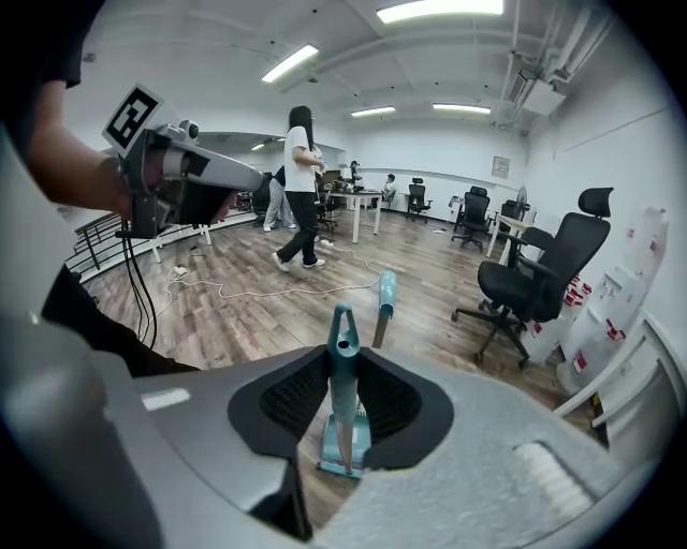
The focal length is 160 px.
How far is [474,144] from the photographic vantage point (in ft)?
9.202

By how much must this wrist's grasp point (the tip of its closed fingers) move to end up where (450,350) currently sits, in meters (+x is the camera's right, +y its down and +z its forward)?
(0.658, 0.447, 0.729)

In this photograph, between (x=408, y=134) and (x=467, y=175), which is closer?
(x=467, y=175)

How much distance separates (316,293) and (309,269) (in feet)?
1.353

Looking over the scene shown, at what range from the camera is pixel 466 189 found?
348.8 cm

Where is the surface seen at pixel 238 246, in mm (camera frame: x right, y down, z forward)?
(-1627, -364, 2181)

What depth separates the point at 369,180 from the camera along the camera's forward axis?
505.2 cm

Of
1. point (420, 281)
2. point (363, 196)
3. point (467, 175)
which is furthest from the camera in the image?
point (467, 175)

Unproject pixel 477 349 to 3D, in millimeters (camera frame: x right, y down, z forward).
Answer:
(860, 519, 814)

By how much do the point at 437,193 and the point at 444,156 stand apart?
108.3cm

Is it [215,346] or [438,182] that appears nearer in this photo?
[215,346]

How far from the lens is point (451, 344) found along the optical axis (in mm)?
868

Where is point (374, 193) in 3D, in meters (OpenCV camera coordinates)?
(0.434, -1.160, 2.285)

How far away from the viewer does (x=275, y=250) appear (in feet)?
6.792

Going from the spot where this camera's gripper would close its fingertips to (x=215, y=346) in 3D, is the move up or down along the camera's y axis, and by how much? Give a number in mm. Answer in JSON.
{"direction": "down", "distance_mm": 419}

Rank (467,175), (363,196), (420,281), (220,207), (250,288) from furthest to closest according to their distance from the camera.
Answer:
(467,175) → (363,196) → (420,281) → (250,288) → (220,207)

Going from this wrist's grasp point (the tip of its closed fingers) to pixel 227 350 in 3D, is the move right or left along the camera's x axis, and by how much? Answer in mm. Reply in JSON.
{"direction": "left", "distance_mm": 696}

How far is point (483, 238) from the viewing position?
3250mm

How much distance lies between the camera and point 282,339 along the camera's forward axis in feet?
2.936

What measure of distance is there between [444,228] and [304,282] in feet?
12.496

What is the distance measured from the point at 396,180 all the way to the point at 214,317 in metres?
5.461

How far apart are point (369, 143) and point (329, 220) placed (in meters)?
3.580

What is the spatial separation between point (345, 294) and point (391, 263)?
809mm

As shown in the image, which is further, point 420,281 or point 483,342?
point 420,281

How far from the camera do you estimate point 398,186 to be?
4609mm

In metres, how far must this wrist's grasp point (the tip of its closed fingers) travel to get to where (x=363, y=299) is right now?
1.182

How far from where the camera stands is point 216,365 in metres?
0.671
